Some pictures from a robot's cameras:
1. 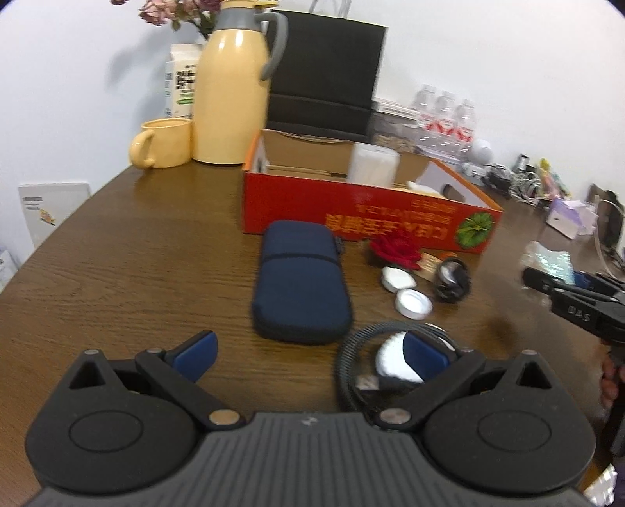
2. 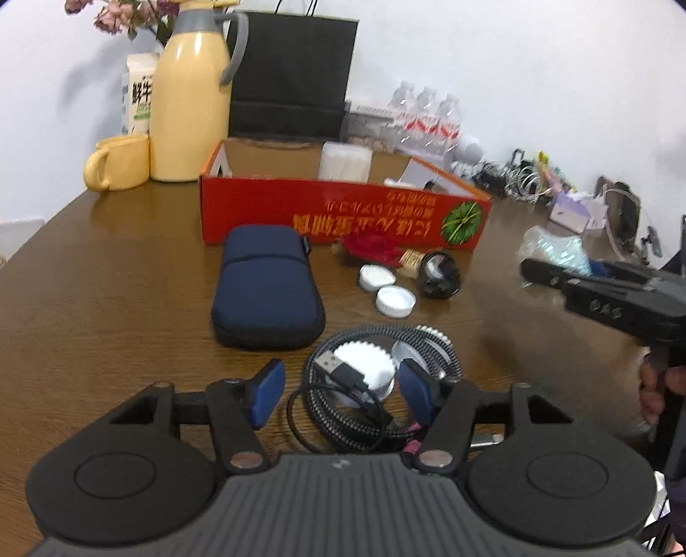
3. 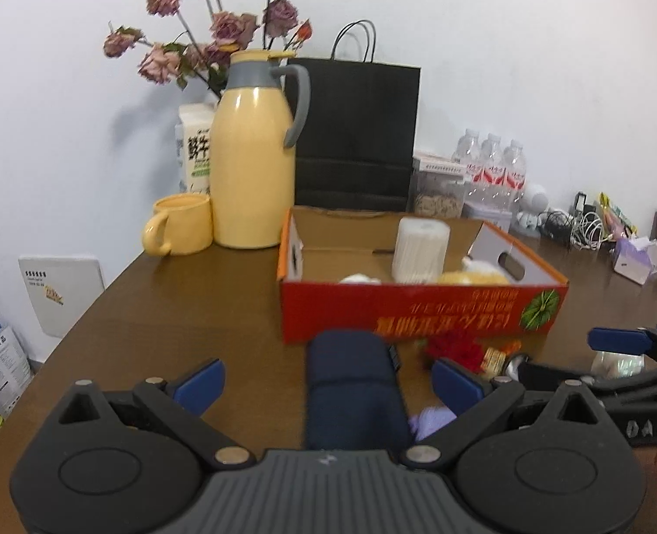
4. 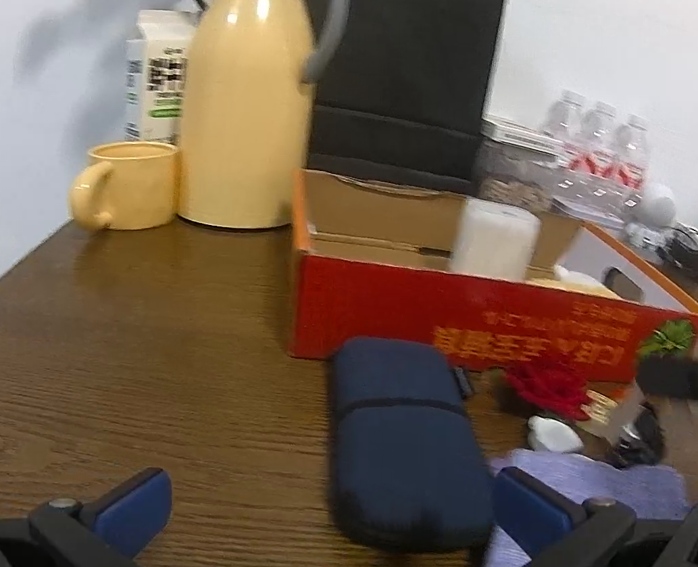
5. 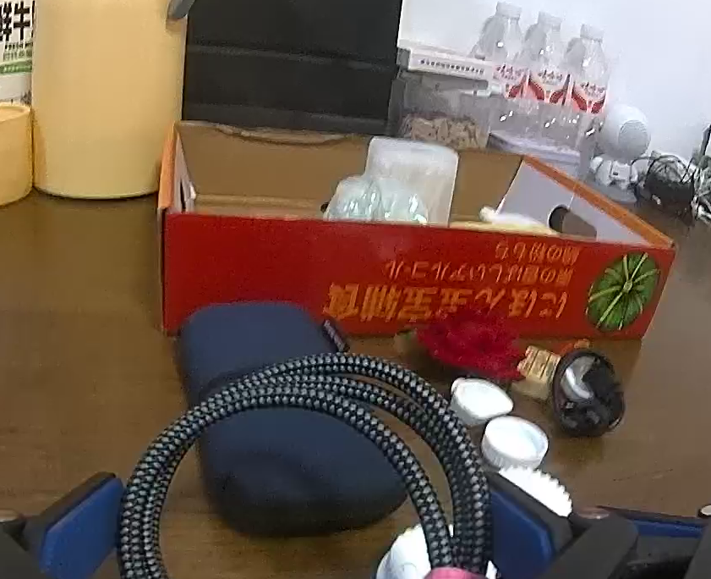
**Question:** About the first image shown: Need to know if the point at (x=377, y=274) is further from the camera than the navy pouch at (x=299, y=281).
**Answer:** yes

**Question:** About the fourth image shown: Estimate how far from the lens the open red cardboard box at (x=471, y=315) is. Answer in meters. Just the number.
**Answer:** 0.31

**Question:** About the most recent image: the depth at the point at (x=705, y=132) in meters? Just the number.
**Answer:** 0.87

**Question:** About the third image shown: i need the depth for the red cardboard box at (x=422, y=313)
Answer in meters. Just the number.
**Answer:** 0.29

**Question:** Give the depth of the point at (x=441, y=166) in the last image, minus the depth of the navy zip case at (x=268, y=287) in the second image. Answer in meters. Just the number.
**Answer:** 0.24

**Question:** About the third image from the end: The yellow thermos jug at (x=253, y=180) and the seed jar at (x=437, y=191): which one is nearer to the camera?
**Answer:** yellow thermos jug

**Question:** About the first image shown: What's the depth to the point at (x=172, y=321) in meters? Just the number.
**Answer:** 0.20

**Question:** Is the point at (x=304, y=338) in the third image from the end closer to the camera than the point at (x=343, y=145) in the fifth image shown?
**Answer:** yes

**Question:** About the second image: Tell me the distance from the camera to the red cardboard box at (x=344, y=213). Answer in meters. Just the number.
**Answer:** 0.31

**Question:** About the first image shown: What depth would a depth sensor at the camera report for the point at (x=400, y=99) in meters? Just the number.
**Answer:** 0.65

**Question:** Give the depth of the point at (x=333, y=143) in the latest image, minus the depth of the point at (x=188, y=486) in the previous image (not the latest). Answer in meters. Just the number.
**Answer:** 0.32

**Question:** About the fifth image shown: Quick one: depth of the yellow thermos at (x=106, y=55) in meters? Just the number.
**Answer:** 0.46

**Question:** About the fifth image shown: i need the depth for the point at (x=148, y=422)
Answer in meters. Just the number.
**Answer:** 0.26

